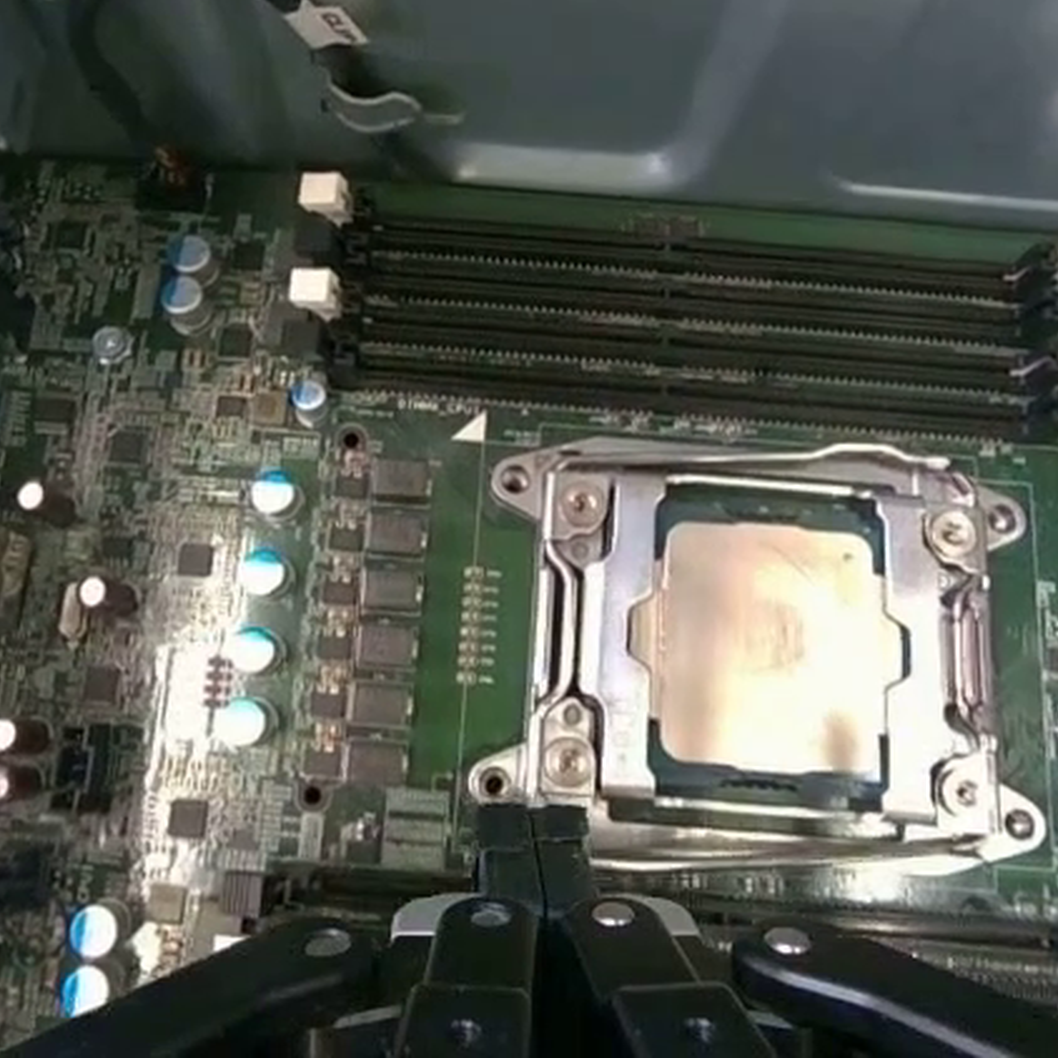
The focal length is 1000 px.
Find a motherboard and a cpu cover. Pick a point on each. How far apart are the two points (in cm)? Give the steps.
Motherboard: at (149, 507), depth ≈ 18.9 cm
Cpu cover: at (585, 635), depth ≈ 17.9 cm
Offset across the image ≈ 8.5 cm
Depth offset = 18.9 − 17.9 = 1.0 cm
Total distance = √(offset across the image² + depth offset²) = √(8.5² + 1.0²) = 8.6 cm
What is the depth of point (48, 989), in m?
0.17
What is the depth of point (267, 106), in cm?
18.9
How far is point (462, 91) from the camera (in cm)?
18.7
